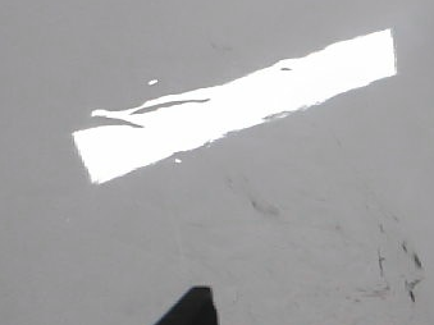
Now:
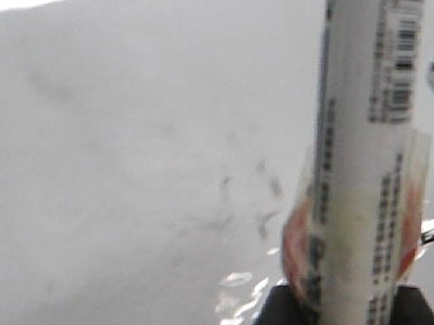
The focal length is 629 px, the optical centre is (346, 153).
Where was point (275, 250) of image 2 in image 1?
[423, 309]
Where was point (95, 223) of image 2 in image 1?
[298, 298]
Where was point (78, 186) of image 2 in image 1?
[284, 274]
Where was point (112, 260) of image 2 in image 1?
[312, 323]
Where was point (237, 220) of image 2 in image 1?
[393, 288]
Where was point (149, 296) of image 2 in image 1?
out of view
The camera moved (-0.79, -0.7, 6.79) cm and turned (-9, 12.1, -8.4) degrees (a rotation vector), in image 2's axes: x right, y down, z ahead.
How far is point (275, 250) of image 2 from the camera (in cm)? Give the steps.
Same point in image 1: (423, 309)
Lens distortion: small
Corrected for the turn = (423, 309) rotated by (9, -12.1, 8.4) degrees = (274, 207)
Shift in y = 207 − 250 = -43 px
Pixels from centre = 207 − 153 = 54 px
Depth = (focal length × move down − pixels from centre × move ahead) ÷ shift = (629 × (-0.7) − 54 × 6.79) ÷ (-43) = (-440.3 − 366.66) ÷ (-43) = -806.96 ÷ (-43) = 18.8 cm
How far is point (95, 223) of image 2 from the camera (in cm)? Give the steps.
Same point in image 1: (298, 298)
Lens distortion: small
Corrected for the turn = (298, 298) rotated by (9, -12.1, 8.4) degrees = (149, 182)
Shift in x = 149 − 95 = 54 px
Pixels from centre = 149 − 346 = -197 px
Depth = (focal length × move right − pixels from centre × move ahead) ÷ shift = (629 × (-0.79) − (-197) × 6.79) ÷ 54 = (-496.91 − (-1337.63)) ÷ 54 = 840.72 ÷ 54 = 15.6 cm
